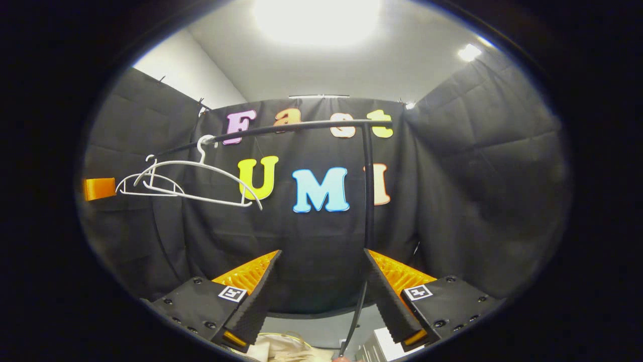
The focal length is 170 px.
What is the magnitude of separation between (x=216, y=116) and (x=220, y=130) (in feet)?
0.687

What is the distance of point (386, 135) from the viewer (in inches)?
39.15

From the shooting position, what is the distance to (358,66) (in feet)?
5.877

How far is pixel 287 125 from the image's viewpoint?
31.7 cm

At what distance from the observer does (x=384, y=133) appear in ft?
3.270

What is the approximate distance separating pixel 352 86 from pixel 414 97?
122.5cm

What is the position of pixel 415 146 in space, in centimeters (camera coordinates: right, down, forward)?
(62.6, -29.4, 93.3)

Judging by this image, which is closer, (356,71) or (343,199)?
(343,199)

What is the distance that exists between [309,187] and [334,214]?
24.1 cm

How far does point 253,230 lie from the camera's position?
0.859 metres

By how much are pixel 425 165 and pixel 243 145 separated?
1.238 meters

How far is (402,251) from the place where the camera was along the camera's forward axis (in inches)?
36.18

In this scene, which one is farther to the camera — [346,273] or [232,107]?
[232,107]

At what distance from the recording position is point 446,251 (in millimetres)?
600

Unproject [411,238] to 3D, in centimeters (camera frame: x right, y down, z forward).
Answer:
(59.8, 41.3, 91.6)

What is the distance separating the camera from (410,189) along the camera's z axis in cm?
92.3

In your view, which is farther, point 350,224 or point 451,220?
point 350,224

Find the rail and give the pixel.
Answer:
(301, 127)
